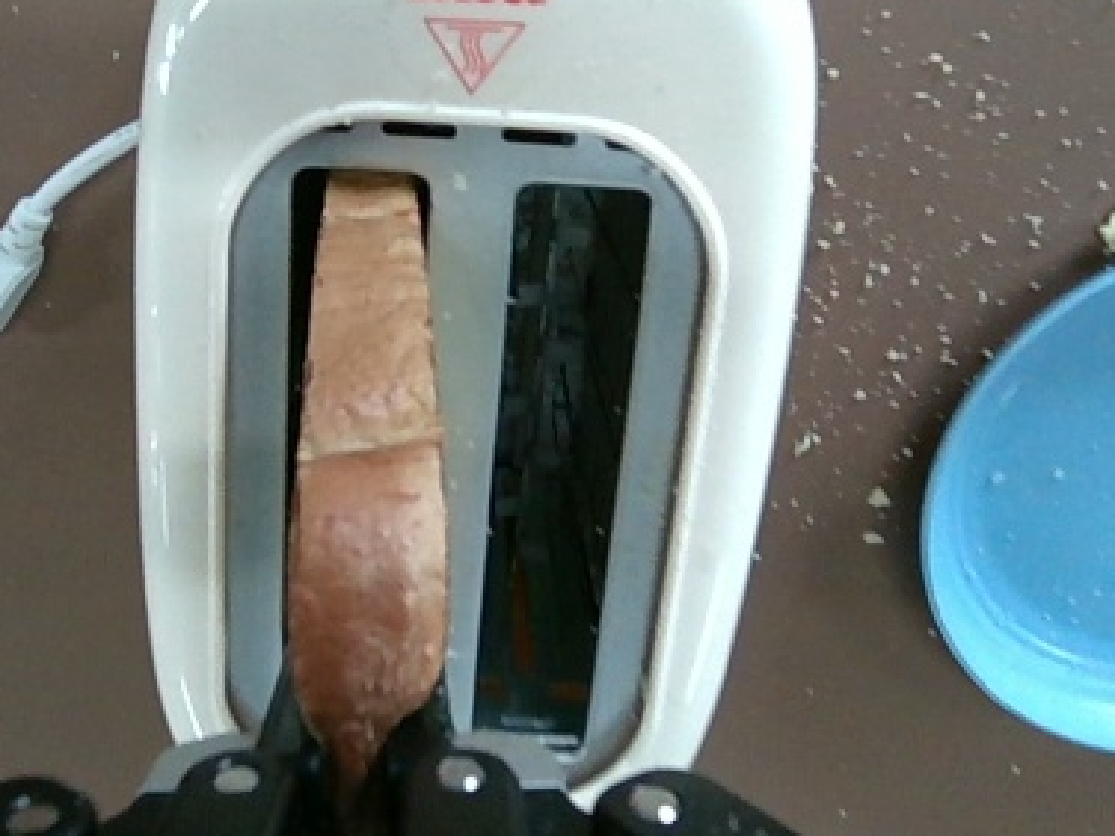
1. open gripper how much for the slice @ (366, 496)? Answer in inches.
About 0.9 inches, judging by the image.
